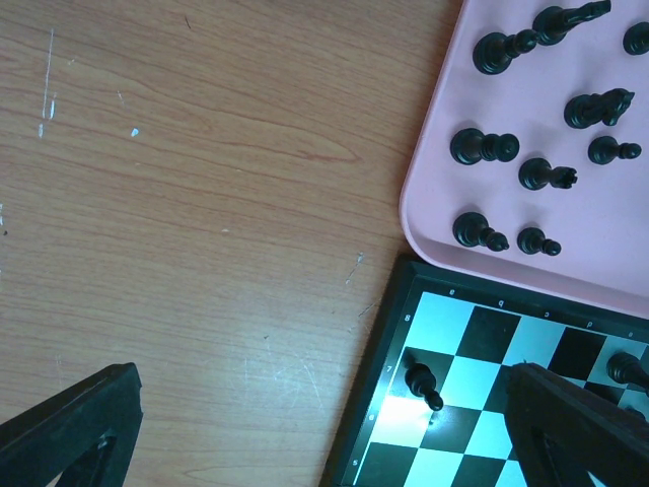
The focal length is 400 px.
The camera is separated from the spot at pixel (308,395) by 9.3 in.
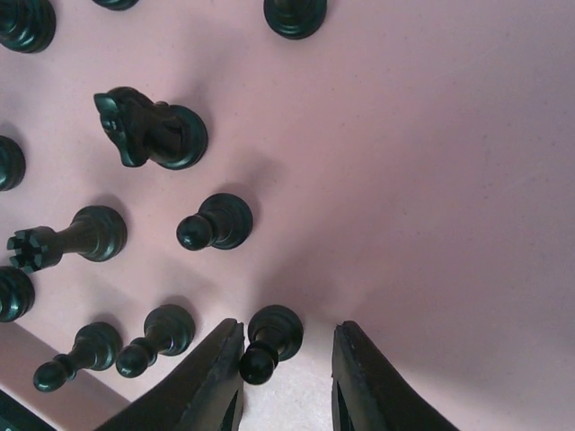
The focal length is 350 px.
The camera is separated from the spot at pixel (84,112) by 4.2 in.
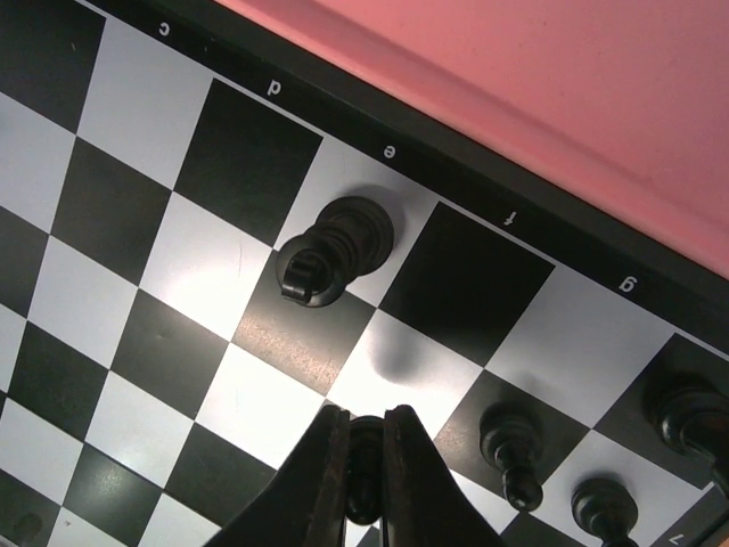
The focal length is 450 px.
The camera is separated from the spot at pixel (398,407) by 3.5 in.
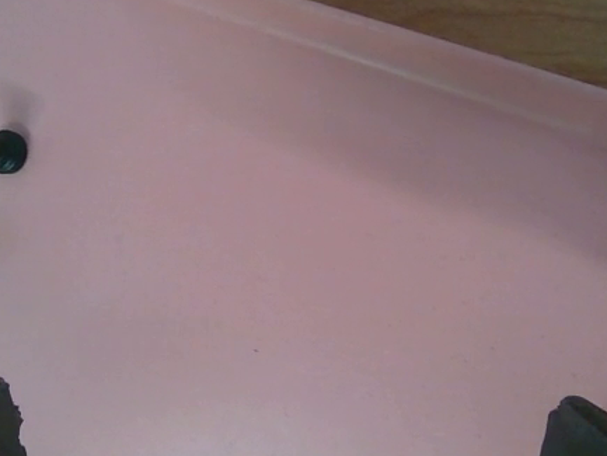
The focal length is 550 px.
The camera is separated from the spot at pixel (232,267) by 6.5 in.
